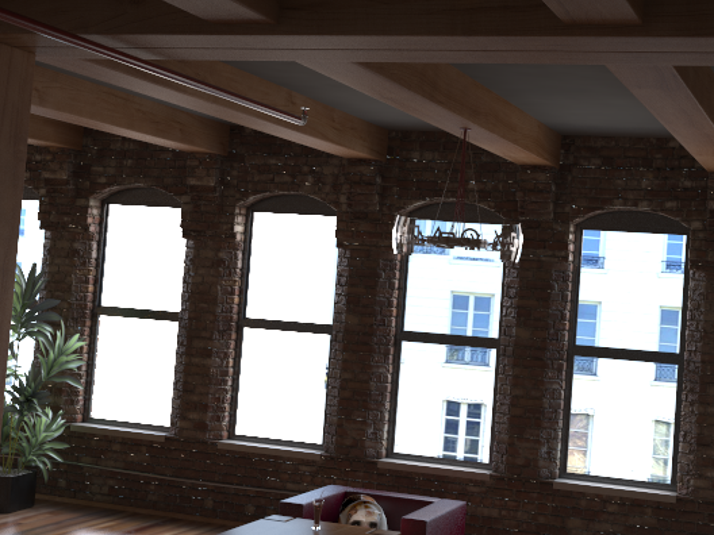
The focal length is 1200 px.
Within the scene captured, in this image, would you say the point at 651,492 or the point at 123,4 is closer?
the point at 123,4

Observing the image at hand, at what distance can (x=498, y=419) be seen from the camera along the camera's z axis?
375 inches

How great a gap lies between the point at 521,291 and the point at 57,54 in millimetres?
4704

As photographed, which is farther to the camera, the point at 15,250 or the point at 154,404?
the point at 154,404

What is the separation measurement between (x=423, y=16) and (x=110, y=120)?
15.5 ft

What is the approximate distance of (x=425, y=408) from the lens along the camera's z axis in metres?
9.89

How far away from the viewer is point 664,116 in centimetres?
629

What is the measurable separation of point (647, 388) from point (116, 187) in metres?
4.98

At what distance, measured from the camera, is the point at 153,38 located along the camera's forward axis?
5.14 m

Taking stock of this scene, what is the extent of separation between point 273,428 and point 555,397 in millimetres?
2519

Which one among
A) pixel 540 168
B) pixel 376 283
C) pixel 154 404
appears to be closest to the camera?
pixel 540 168

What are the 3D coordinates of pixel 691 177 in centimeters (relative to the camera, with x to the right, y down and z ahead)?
(254, -68, 889)

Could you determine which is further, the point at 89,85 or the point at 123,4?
the point at 89,85

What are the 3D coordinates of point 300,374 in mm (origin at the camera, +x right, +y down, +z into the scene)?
(-468, 912, 10332)

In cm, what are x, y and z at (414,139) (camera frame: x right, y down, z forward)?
(47, -105, 979)

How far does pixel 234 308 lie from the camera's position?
34.5ft

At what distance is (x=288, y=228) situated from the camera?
412 inches

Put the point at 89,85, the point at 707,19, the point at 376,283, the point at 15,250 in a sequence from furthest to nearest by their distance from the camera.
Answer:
the point at 376,283
the point at 89,85
the point at 15,250
the point at 707,19

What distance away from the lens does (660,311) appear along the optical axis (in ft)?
30.1

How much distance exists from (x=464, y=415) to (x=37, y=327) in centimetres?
365

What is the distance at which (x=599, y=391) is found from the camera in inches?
367

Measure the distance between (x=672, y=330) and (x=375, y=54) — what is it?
493 centimetres

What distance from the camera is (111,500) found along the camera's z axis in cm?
1080
